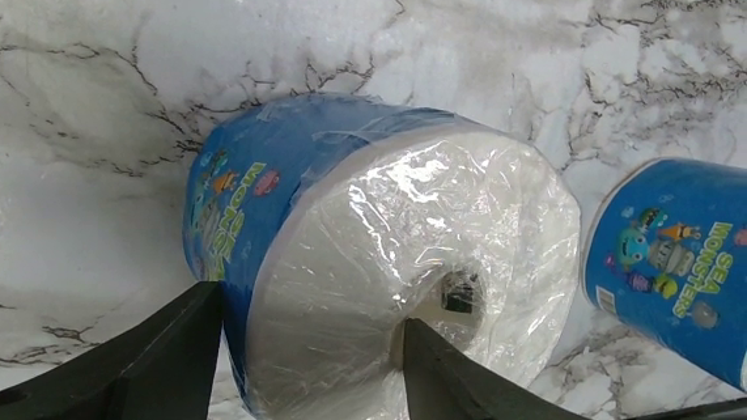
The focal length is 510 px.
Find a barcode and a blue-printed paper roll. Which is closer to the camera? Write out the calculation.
Barcode: at (606, 298), depth ≈ 32.1 cm
Blue-printed paper roll: at (666, 247), depth ≈ 27.6 cm
Comparison: 27.6 < 32.1
Closer to the camera: blue-printed paper roll
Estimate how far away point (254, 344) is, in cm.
12.6
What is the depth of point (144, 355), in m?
0.10
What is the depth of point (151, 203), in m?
0.20
